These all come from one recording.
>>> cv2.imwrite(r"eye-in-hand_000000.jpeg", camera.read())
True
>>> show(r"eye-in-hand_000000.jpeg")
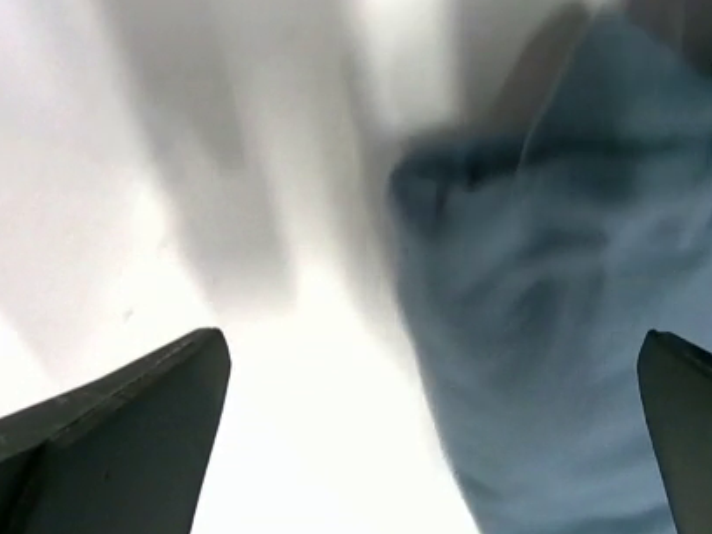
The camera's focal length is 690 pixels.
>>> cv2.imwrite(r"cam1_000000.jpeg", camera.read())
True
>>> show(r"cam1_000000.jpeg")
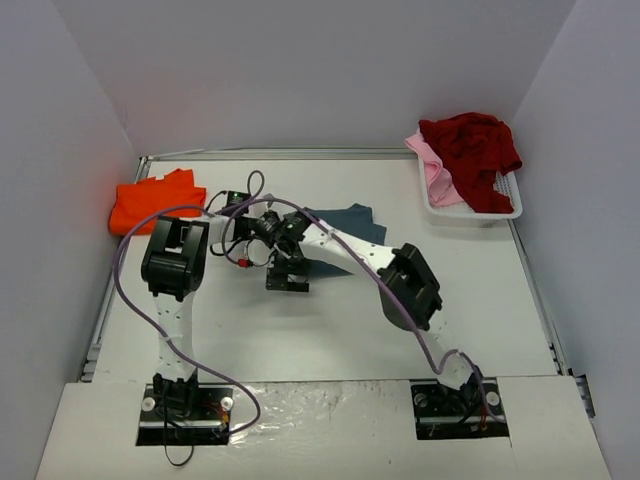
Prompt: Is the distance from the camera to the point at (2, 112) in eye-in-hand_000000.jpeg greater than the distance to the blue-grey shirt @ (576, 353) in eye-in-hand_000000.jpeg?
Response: no

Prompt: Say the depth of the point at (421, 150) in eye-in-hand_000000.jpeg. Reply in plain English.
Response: Looks like 16.8 cm.

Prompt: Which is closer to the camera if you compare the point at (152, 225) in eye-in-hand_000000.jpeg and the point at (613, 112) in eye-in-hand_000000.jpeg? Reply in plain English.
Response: The point at (613, 112) in eye-in-hand_000000.jpeg.

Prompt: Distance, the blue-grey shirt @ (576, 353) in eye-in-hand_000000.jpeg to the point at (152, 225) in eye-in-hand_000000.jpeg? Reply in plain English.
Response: That's roughly 11.9 cm.

